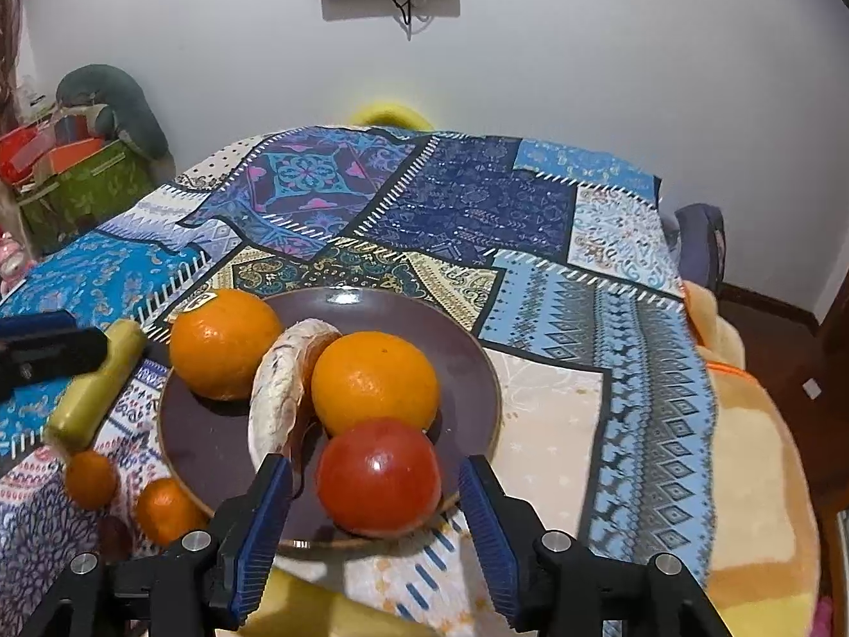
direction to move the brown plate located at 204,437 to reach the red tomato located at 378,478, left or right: right
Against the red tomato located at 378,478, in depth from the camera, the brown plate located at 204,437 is farther.
